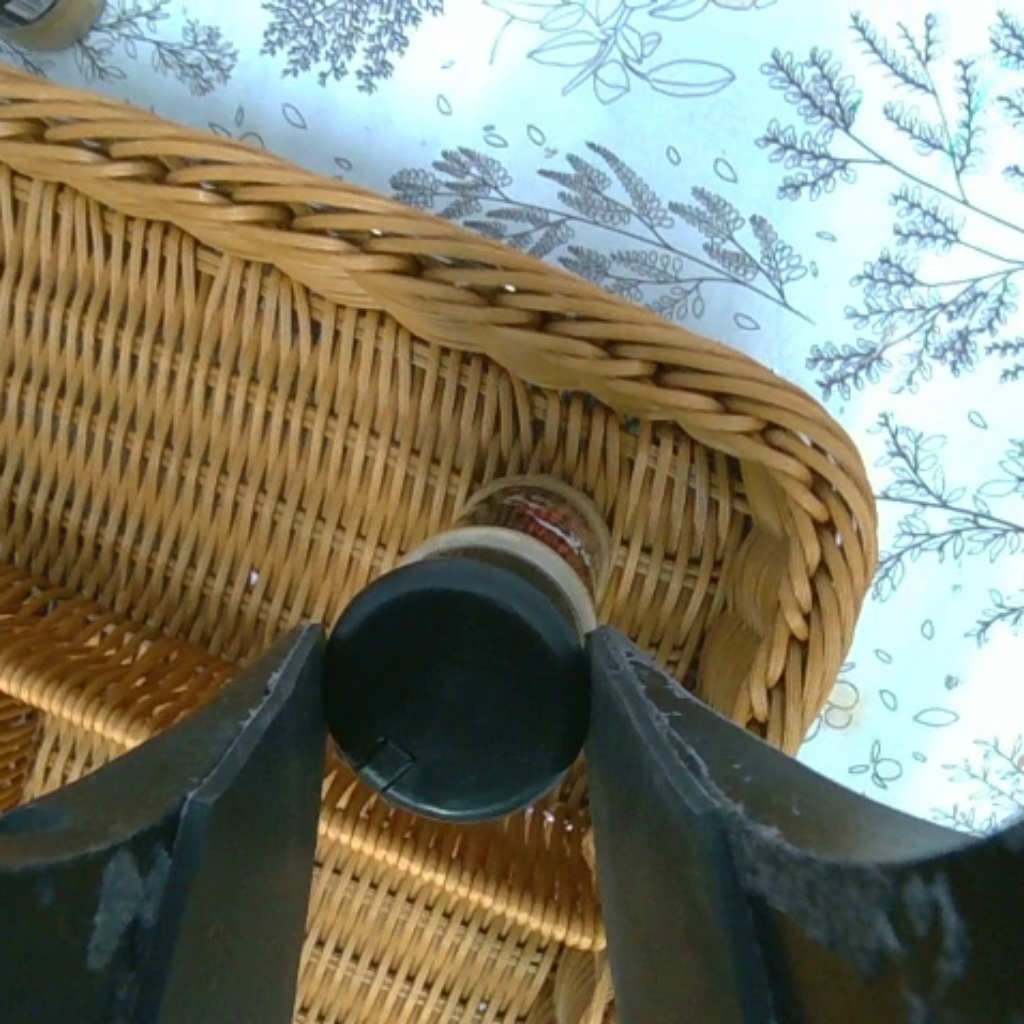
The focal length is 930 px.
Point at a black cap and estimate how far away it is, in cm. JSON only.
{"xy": [455, 652], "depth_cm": 13.3}
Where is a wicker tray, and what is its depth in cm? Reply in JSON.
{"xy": [52, 384], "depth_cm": 26.0}
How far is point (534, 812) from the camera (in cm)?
24.5
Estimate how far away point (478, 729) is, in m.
0.13
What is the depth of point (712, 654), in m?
0.23
